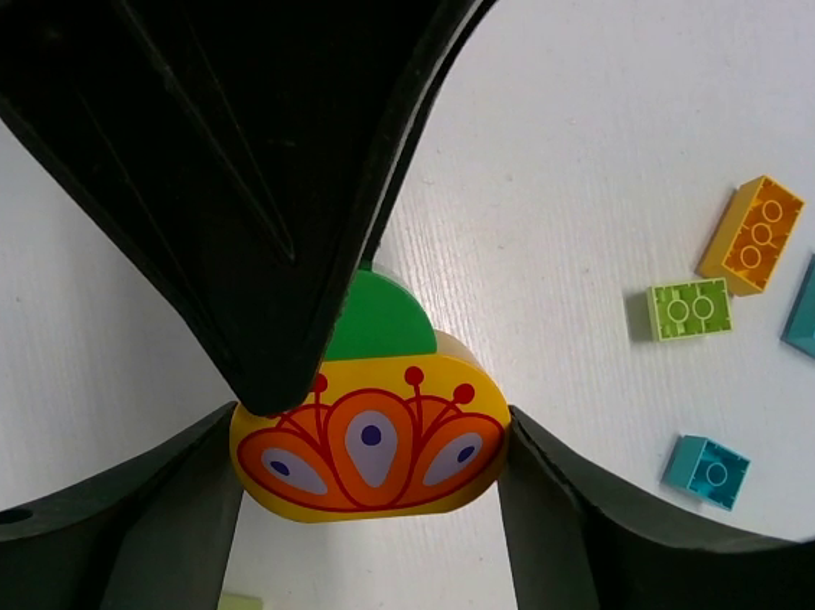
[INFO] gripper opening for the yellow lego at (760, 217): 3.8 cm
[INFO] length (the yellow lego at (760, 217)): 6.8 cm
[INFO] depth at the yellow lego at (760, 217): 33.1 cm
